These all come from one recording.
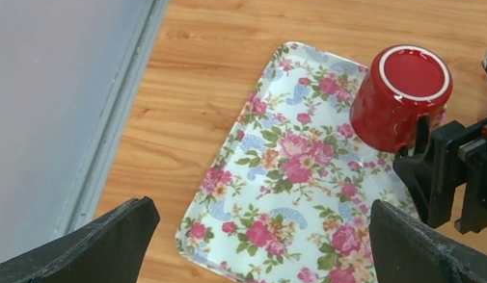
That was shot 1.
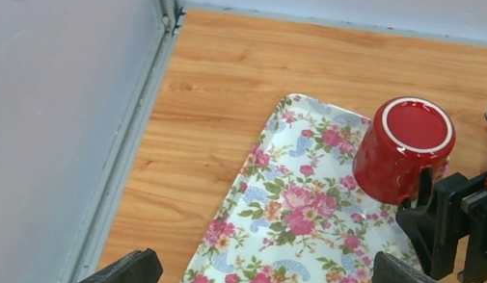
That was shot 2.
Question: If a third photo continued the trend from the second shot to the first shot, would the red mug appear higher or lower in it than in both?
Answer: higher

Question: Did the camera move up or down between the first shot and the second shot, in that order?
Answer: up

